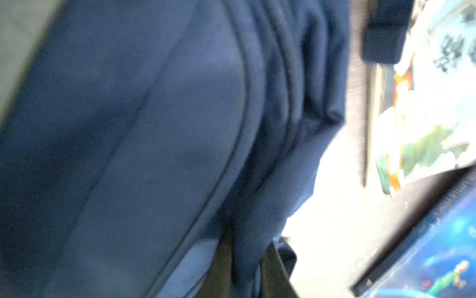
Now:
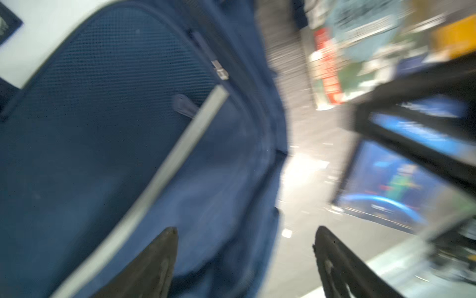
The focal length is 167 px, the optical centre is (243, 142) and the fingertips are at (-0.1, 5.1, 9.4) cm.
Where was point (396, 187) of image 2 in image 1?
[441, 283]
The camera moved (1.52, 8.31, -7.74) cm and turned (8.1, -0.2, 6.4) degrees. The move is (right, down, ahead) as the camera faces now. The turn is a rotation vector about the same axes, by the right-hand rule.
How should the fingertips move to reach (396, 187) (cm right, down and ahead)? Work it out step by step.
In image 1: (441, 283)
Lens distortion: small
With the camera's turn undone = (441, 283) rotated by (-8.1, 0.2, -6.4) degrees = (488, 302)
Disparity in y = 302 - 187 = 115 px
Pixels from centre = 302 - 142 = 160 px
Depth = (focal length × move down - pixels from centre × move ahead) / disparity = (167 × 8.31 - 160 × (-7.74)) / 115 = (1387.77 - (-1238.4)) / 115 = 2626.17 / 115 = 22.8 cm
Right of the camera ≈ 21.0 cm
Down from the camera ≈ 5.8 cm
Offset = (right, down, depth) - fingertips = (21.0, 5.8, 22.8) - (-0.1, 5.1, 9.4) = (21.1, 0.7, 13.4) cm
Would the fingertips close on that exact spot? no
